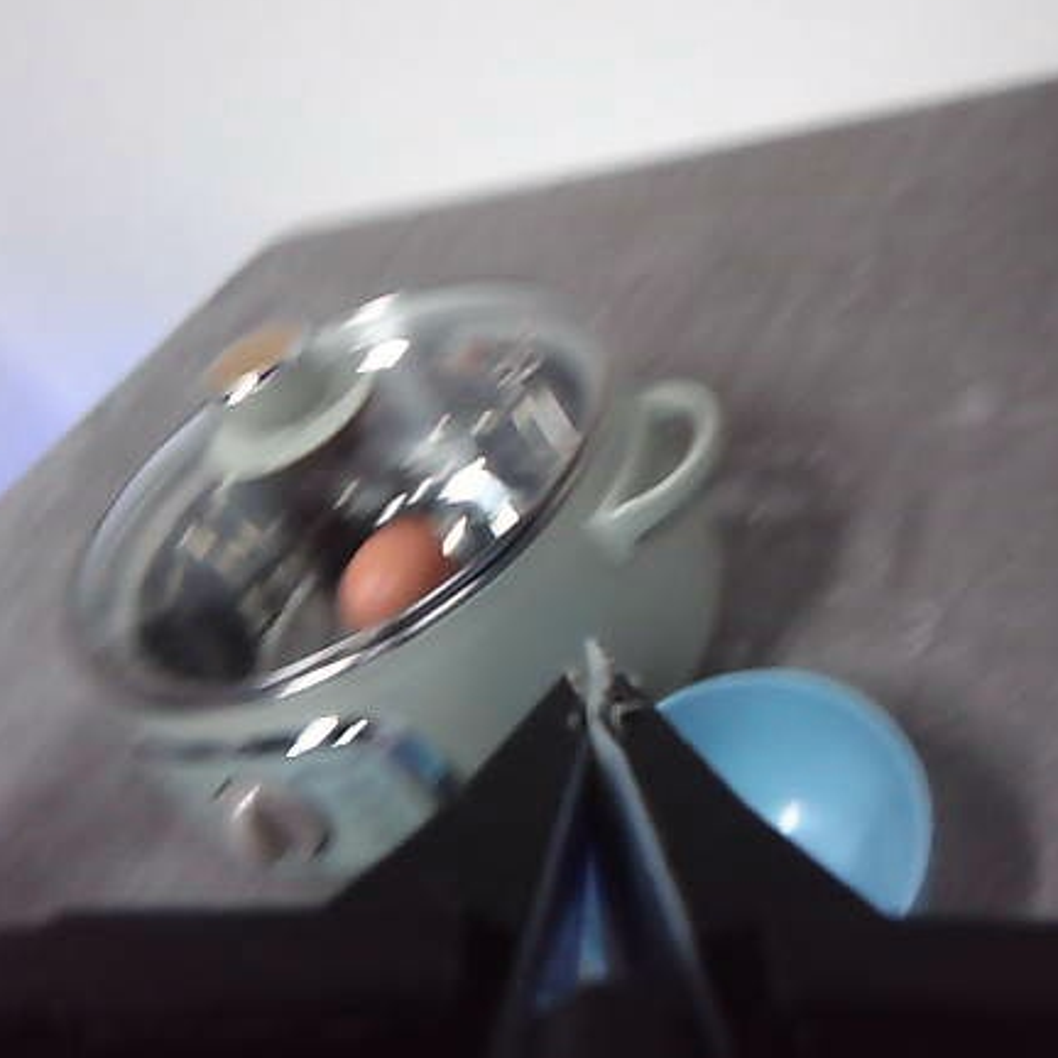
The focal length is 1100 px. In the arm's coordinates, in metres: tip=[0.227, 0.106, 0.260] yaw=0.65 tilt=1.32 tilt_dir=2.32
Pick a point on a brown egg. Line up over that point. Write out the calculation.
Brown egg: pixel (397, 564)
Going straight down, the gripper lands: below the image
Offset right in the image ≈ -0.151 m
Offset up in the image ≈ 0.267 m
Image right, in the arm's axes = (cos(yaw), sin(yaw)) = (cos(0.65), sin(0.65)) = (0.796, 0.605)
Image up, in the arm's axes = (-sin(yaw), cos(yaw)) = (-0.605, 0.796)
Move = offset right × image right + offset up × image up = -0.151 × (0.796, 0.605) + 0.267 × (-0.605, 0.796) = (-0.282, 0.121) m
Goal = tip + move = (0.227, 0.106) + (-0.282, 0.121) = (-0.055, 0.227) m
Distance to move = √((-0.282)² + 0.121²) = 0.307 m
Lined up before moving (within 0.02 m)? 0.307 ≥ 0.02, so no
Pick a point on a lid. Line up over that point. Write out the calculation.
Lid: pixel (371, 459)
Going straight down, the gripper lands: below the image
Offset right in the image ≈ -0.174 m
Offset up in the image ≈ 0.343 m
Image right, in the arm's axes = (cos(yaw), sin(yaw)) = (cos(0.65), sin(0.65)) = (0.796, 0.605)
Image up, in the arm's axes = (-sin(yaw), cos(yaw)) = (-0.605, 0.796)
Move = offset right × image right + offset up × image up = -0.174 × (0.796, 0.605) + 0.343 × (-0.605, 0.796) = (-0.346, 0.168) m
Goal = tip + move = (0.227, 0.106) + (-0.346, 0.168) = (-0.119, 0.274) m
Distance to move = √((-0.346)² + 0.168²) = 0.385 m
Lined up before moving (within 0.02 m)? 0.385 ≥ 0.02, so no
